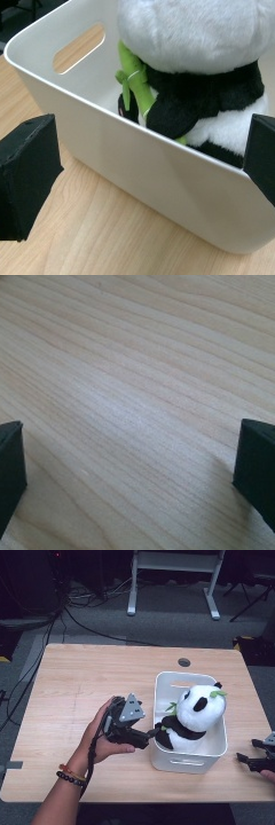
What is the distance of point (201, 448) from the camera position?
12.2 centimetres

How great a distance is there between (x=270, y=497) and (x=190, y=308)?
0.113m

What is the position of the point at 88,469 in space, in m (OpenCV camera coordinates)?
(-0.019, 0.022, 0.113)

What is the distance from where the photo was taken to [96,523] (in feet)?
0.341

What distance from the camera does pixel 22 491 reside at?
97 mm

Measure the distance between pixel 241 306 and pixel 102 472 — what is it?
11.8cm

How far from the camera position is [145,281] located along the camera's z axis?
0.170 metres

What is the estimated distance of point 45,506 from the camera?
10.5 cm

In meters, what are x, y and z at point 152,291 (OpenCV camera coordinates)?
(0.008, -0.067, 0.166)

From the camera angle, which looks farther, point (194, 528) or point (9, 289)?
point (9, 289)

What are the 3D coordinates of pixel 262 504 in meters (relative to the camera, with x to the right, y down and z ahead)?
(0.034, 0.026, 0.085)

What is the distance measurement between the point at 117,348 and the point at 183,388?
0.037m

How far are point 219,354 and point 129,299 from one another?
57mm

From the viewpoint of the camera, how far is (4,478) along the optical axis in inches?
2.91

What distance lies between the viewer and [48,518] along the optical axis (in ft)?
0.337

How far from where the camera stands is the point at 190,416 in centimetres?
12.9

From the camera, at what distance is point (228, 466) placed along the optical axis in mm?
120

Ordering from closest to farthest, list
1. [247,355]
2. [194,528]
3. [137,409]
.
1. [194,528]
2. [137,409]
3. [247,355]

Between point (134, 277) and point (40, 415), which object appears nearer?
point (40, 415)

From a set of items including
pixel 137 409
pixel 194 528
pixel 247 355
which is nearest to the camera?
pixel 194 528

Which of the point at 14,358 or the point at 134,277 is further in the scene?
the point at 134,277

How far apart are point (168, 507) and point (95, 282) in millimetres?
128

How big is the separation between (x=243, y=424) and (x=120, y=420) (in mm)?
51
